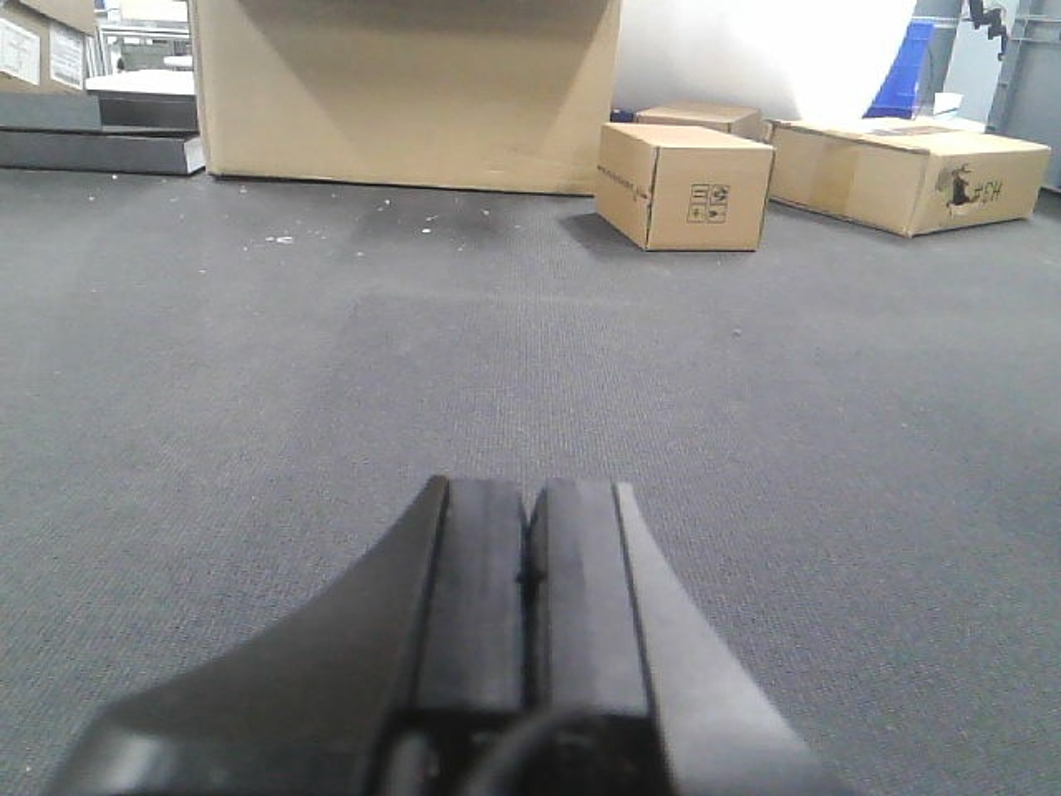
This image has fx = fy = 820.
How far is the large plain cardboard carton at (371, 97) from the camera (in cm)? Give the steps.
True size: about 44.0 cm
Endpoints: (199, 97), (610, 97)
Apparent size = 610 - 199 = 411 px
Distance = focal length * true size / apparent size = 820 * 44.0 / 411 = 87.8 cm
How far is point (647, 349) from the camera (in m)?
0.539
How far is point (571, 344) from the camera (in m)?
0.541
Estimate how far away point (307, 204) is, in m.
0.830
